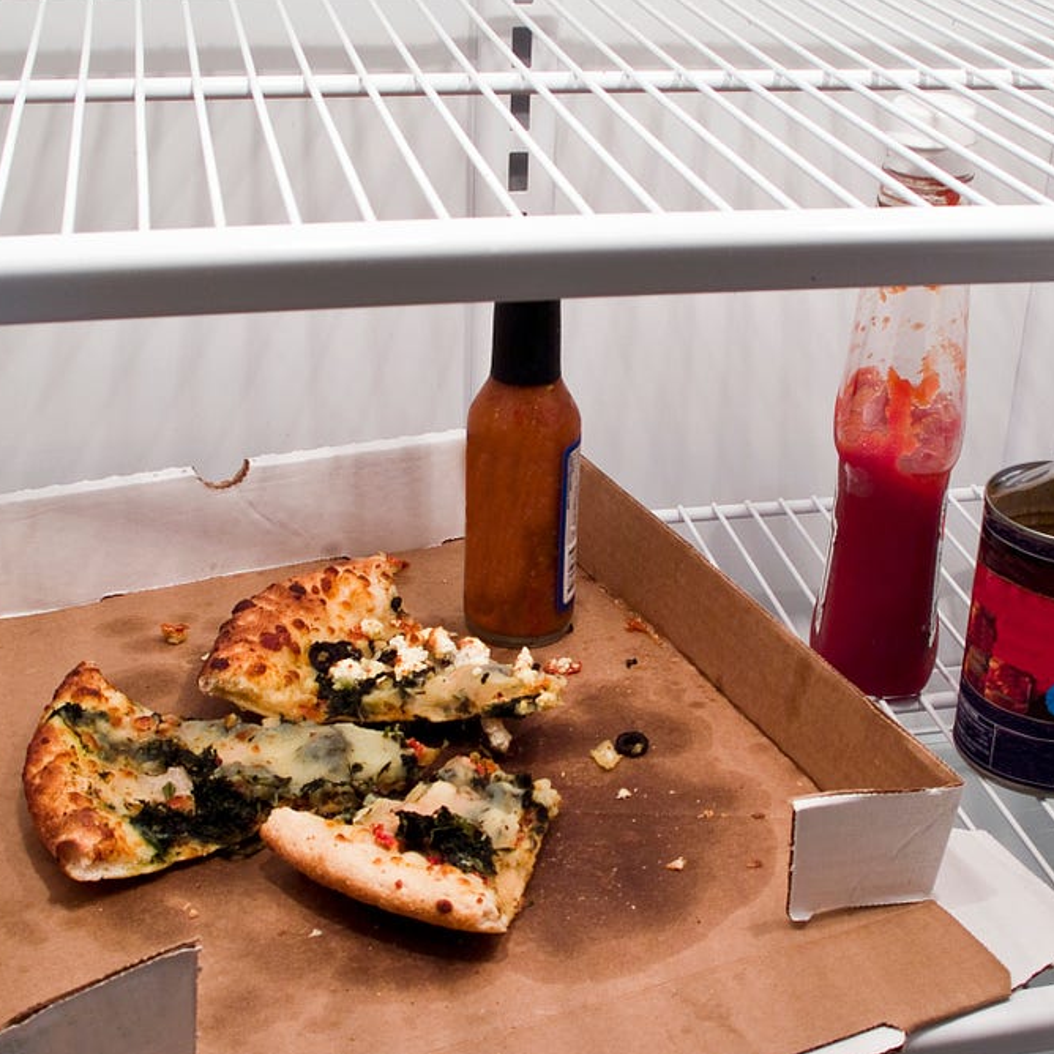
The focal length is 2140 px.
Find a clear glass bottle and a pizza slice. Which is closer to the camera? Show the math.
Clear glass bottle: pixel (895, 456), depth ≈ 81.5 cm
Pizza slice: pixel (182, 780), depth ≈ 73.7 cm
Depths: 73.7 < 81.5
Answer: pizza slice
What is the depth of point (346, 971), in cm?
66.9
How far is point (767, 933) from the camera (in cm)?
68.1
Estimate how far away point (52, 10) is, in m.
0.834
